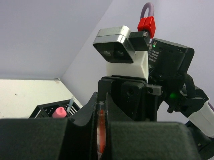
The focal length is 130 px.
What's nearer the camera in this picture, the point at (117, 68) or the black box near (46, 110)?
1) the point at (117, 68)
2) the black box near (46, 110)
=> 1
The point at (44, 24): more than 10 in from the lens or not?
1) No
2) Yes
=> 2
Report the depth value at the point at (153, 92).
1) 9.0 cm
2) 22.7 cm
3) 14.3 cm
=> 3
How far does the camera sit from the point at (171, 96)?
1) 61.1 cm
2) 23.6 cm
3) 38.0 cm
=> 2
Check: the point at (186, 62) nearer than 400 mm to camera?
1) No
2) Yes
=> 2
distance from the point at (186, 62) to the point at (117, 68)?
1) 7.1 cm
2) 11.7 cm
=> 2
